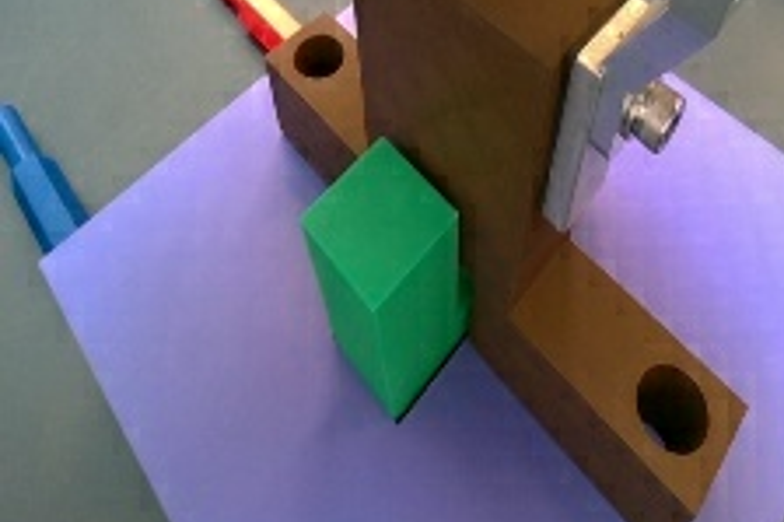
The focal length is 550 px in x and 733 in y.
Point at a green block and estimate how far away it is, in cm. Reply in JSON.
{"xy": [386, 271], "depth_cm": 13.7}
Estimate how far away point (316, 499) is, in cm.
16.4
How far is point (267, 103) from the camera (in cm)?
23.8
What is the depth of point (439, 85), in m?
0.14
